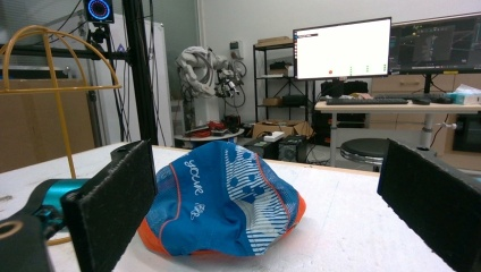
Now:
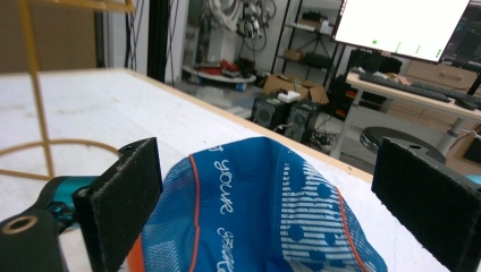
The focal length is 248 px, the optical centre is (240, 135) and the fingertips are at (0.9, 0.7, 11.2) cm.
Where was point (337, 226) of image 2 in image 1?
[255, 170]
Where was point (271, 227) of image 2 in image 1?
[222, 186]
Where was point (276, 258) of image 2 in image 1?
[227, 203]
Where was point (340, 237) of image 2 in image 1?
[257, 175]
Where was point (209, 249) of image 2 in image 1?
[187, 210]
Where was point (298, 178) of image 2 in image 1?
[233, 154]
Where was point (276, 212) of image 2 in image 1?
[223, 177]
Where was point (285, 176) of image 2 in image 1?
[226, 156]
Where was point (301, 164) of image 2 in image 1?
[234, 147]
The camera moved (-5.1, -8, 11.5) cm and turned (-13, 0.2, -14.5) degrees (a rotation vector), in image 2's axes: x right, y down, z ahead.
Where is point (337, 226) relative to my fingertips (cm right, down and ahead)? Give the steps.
Same point in image 1: (255, 170)
Lens distortion: small
Corrected for the turn = (255, 170) rotated by (13, -0.2, 14.5) degrees = (252, 117)
Parallax in y = 117 - 226 = -109 px
Pixels from centre = 117 - 135 = -18 px
Depth = (focal length * move down - pixels from centre * move ahead) / parallax = (248 * (-8) - (-18) * 11.5) / (-109) = (-1984 - (-207)) / (-109) = -1777 / (-109) = 16.3 cm
Right of the camera = (x - centre x) * depth / focal length = (337 - 240) * 16.3 / 248 = 6.4 cm
Down from the camera = (y - centre y) * depth / focal length = (226 - 135) * 16.3 / 248 = 6.0 cm
From the fingertips = (right, down, depth) - fingertips = (6.4, 6.0, 16.3) - (0.9, 0.7, 11.2) = (5.5, 5.3, 5.1) cm
If I closed now, would that point be between the fingertips? no
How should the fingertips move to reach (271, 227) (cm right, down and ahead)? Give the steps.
Same point in image 1: (222, 186)
Lens distortion: small
Corrected for the turn = (222, 186) rotated by (13, -0.2, 14.5) degrees = (217, 124)
Parallax in y = 124 - 227 = -103 px
Pixels from centre = 124 - 135 = -11 px
Depth = (focal length * move down - pixels from centre * move ahead) / parallax = (248 * (-8) - (-11) * 11.5) / (-103) = (-1984 - (-126.5)) / (-103) = -1857.5 / (-103) = 18.0 cm
Right of the camera = (x - centre x) * depth / focal length = (271 - 240) * 18.0 / 248 = 2.2 cm
Down from the camera = (y - centre y) * depth / focal length = (227 - 135) * 18.0 / 248 = 6.7 cm
From the fingertips = (right, down, depth) - fingertips = (2.2, 6.7, 18.0) - (0.9, 0.7, 11.2) = (1.3, 6.0, 6.8) cm
If I closed now, would that point be between the fingertips? no
